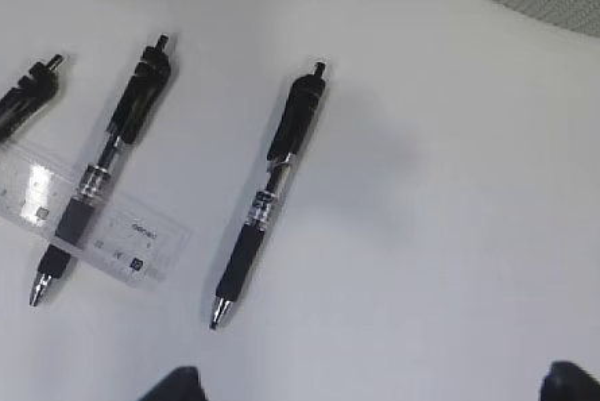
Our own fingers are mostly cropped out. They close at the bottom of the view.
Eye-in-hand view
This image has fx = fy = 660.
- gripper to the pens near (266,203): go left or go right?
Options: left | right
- left
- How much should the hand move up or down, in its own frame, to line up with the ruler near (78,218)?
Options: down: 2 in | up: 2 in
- down: 2 in
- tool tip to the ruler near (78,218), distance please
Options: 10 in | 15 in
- 10 in
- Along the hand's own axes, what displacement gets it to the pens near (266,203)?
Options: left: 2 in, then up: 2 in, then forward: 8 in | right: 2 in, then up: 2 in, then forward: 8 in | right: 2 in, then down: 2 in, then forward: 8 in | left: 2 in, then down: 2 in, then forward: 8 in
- left: 2 in, then down: 2 in, then forward: 8 in
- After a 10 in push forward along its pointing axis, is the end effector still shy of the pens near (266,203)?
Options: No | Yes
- No
